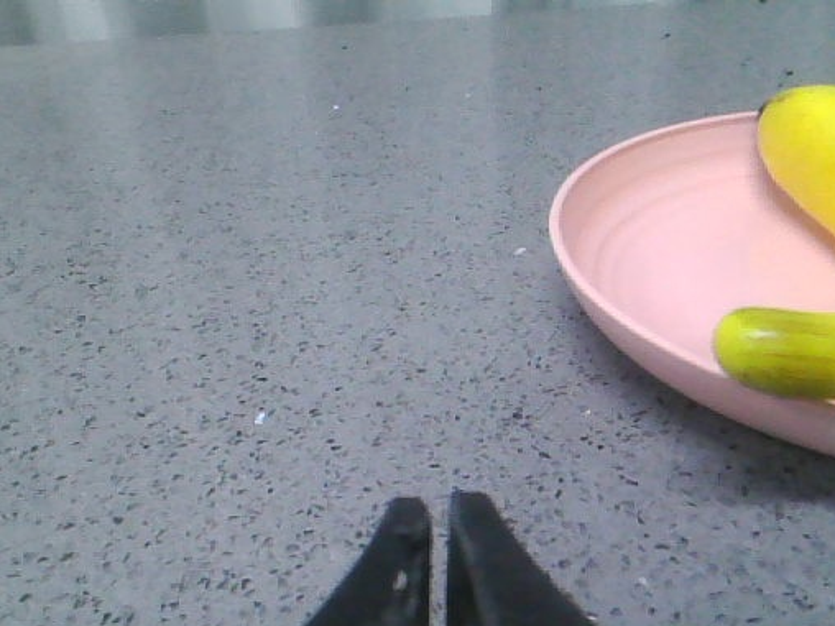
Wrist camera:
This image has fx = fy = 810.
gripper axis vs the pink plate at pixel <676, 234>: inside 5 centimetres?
no

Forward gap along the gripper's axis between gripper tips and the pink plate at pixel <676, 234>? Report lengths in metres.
0.188 metres more.

